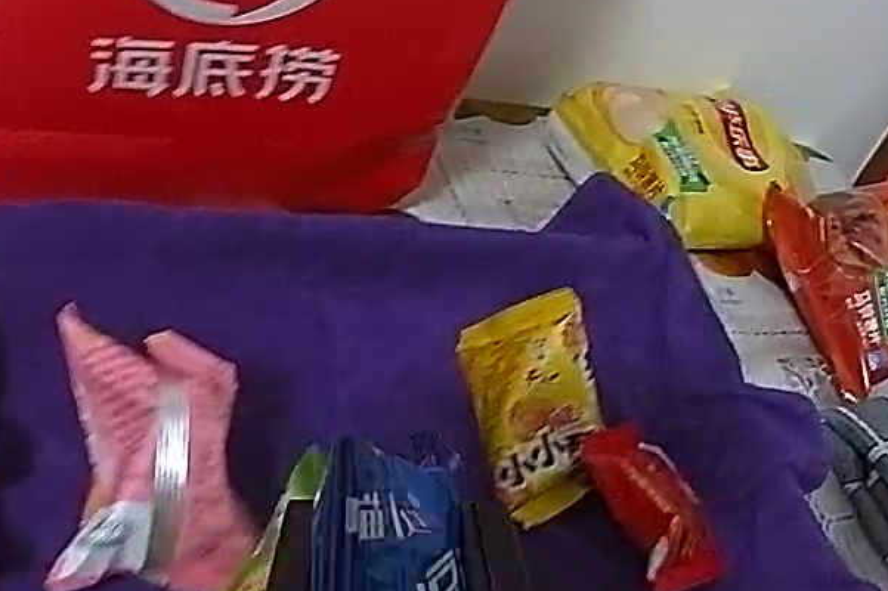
### If the pink packet located at [151, 441] tows the yellow packet located at [535, 404] behind it, which way is the pair heading in the image, right or left? Format: JSON
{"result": "left"}

### Which way should the wrist shift in the image, left or right, to go from hovering above the yellow packet located at [535, 404] to hovering above the pink packet located at [151, 441]? Format: JSON
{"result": "left"}

### For a narrow frame that holds only half the photo, right or left, which half should go in so the small red packet located at [653, 507] is excluded? Format: JSON
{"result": "left"}

